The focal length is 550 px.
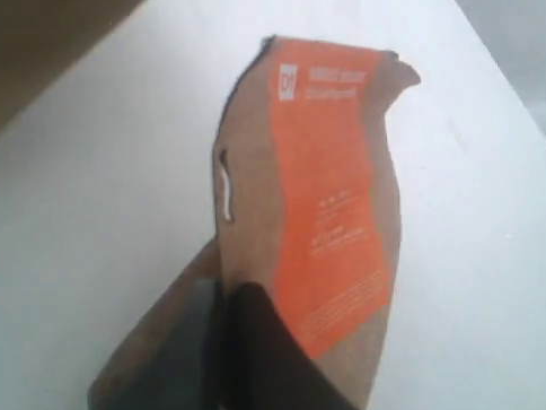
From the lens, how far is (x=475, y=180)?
1.386 feet

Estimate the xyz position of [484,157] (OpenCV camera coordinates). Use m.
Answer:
(0.161, -0.037, 0.439)

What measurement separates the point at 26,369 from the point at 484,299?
297 millimetres

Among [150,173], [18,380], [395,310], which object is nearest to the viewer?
[18,380]

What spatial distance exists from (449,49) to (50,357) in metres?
0.374

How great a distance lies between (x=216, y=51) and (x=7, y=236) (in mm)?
146

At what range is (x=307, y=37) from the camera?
34.2cm

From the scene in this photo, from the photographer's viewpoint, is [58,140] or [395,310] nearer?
[58,140]

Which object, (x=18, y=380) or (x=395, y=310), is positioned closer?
(x=18, y=380)

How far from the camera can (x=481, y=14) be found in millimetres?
575

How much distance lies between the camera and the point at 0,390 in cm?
19.5

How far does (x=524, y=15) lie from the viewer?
565 millimetres

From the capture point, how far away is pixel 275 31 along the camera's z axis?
0.327 m

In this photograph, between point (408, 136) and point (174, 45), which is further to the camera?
point (408, 136)

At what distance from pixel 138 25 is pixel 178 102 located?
0.042m

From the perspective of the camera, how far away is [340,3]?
0.373 metres

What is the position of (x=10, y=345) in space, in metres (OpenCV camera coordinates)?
(-0.096, 0.051, 0.200)

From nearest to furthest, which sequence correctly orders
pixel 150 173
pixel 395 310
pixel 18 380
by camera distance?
pixel 18 380 < pixel 150 173 < pixel 395 310

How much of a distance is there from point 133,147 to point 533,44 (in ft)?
1.607

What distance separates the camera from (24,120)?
0.221 meters

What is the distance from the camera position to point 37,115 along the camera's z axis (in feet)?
0.738

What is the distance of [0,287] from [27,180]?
4.3cm

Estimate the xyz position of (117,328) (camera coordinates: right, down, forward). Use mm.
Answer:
(-64, 50, 227)
